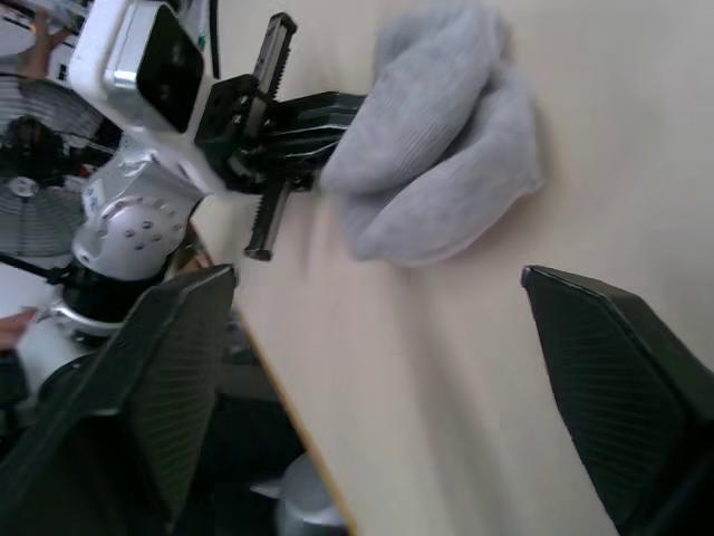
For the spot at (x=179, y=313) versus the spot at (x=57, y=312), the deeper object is the spot at (x=57, y=312).
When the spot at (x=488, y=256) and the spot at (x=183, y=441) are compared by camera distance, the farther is the spot at (x=488, y=256).
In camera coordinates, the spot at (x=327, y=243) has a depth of 24.0 cm.
